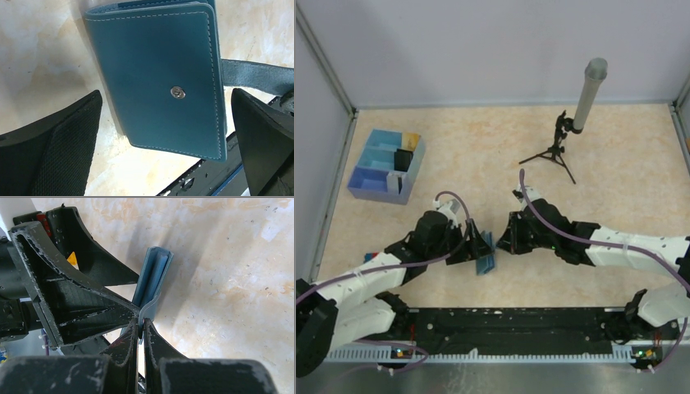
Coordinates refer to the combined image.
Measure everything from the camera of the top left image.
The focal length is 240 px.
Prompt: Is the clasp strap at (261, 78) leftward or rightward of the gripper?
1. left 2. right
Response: 2

